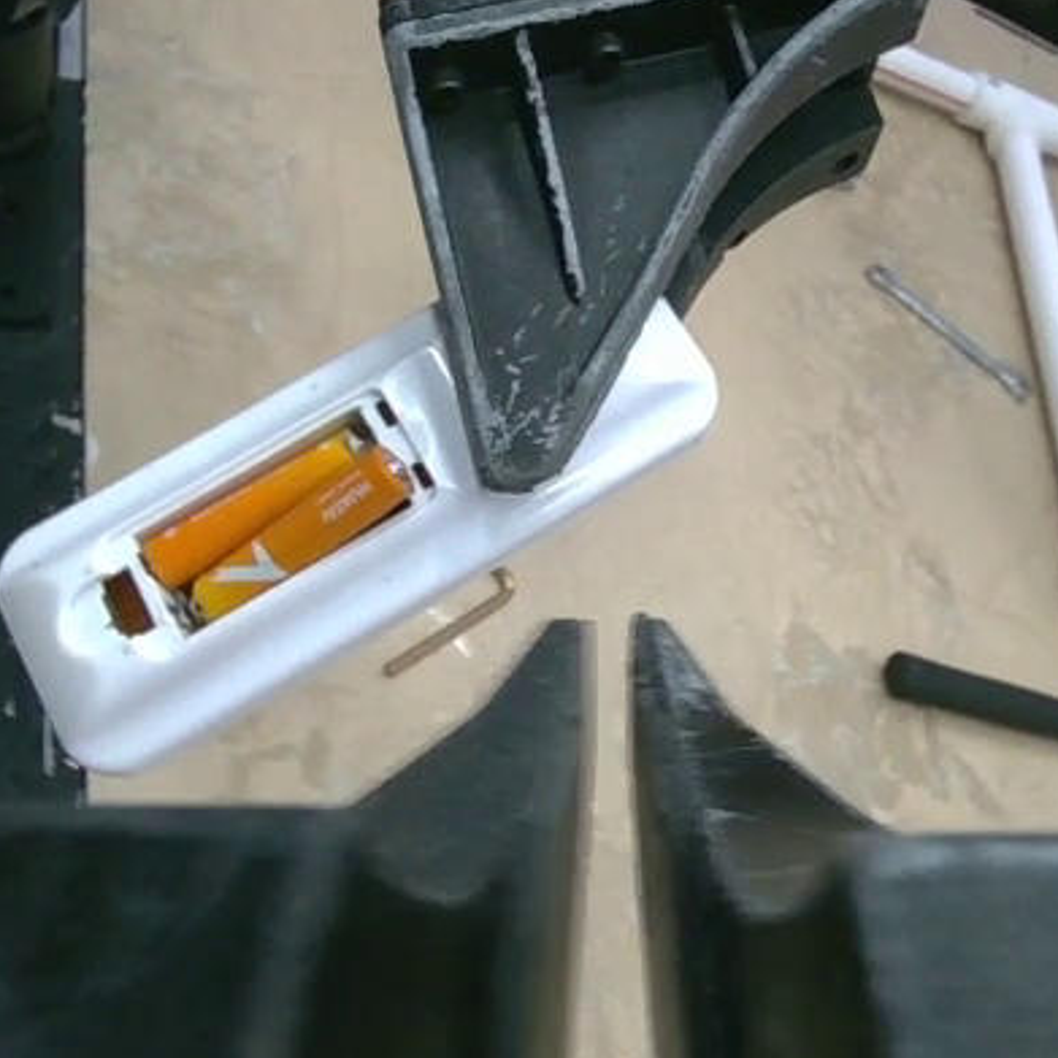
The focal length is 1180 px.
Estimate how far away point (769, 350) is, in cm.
56.4
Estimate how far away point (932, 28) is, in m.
0.81
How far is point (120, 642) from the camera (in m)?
0.20
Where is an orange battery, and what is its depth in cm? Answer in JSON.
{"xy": [355, 501], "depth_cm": 20.5}
